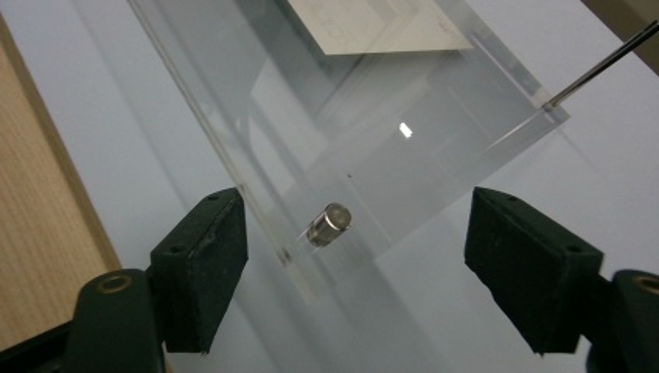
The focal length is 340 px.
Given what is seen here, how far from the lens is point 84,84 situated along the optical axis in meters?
0.128

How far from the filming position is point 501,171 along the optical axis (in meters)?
0.186

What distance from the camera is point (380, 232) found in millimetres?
147

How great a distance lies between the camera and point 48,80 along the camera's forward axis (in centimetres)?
12.4

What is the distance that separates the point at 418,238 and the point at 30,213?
14.9cm

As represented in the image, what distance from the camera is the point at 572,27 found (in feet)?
1.077

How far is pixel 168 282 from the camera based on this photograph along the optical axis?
65mm

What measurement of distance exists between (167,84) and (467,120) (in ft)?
0.527

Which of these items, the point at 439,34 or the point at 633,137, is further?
the point at 633,137

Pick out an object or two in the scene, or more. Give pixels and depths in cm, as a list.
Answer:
- short silver cylindrical stud (331, 226): 10.3 cm

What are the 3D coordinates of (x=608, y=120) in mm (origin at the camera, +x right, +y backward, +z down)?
(219, -262, -51)

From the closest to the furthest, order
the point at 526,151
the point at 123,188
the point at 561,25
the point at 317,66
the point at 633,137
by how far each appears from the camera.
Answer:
1. the point at 123,188
2. the point at 317,66
3. the point at 526,151
4. the point at 633,137
5. the point at 561,25

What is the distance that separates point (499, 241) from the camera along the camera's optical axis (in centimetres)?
8.6

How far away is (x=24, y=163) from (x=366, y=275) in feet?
0.439

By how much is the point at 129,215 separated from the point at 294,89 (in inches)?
3.62

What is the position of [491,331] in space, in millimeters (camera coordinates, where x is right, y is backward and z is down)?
(70, -144, 63)

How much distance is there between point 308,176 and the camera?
149 millimetres

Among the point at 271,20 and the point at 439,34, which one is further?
the point at 439,34
